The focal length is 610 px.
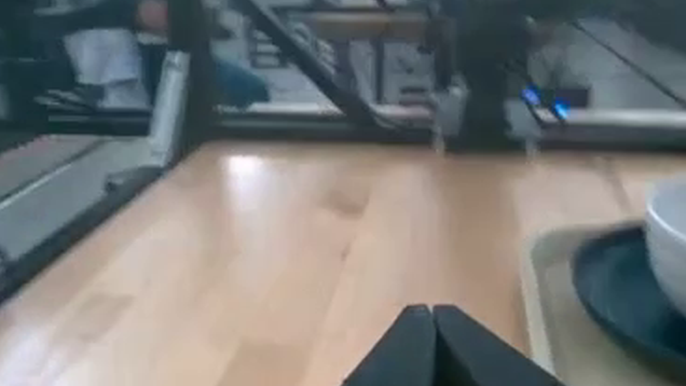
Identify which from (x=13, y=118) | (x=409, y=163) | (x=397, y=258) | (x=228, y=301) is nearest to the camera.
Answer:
(x=228, y=301)

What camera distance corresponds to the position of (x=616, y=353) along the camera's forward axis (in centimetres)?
35.0

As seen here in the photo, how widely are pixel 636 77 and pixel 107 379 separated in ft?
14.77

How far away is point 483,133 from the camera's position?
71.7 cm

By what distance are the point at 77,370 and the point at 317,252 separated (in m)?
0.20

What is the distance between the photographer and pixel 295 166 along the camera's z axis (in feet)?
2.25

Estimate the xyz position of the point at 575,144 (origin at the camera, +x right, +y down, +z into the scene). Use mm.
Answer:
(275, -57, 706)

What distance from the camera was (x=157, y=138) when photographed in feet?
2.41

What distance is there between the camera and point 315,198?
0.60m

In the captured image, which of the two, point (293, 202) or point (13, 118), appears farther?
point (13, 118)

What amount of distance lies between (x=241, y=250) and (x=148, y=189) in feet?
0.62

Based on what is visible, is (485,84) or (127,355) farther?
(485,84)

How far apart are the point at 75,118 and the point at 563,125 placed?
653 mm

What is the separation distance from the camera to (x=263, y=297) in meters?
0.43

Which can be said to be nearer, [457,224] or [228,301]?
[228,301]

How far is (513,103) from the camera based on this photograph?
2.338ft

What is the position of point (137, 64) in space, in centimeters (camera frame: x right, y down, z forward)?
(-28.7, -17.8, 87.7)

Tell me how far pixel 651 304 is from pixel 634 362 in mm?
55

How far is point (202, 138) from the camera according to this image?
0.79 metres

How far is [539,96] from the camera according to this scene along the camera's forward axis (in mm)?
717

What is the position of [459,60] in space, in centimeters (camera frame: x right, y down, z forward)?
(13.4, -15.1, 70.0)

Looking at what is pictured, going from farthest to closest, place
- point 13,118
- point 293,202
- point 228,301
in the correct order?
point 13,118
point 293,202
point 228,301

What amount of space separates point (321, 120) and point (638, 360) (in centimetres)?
52.9
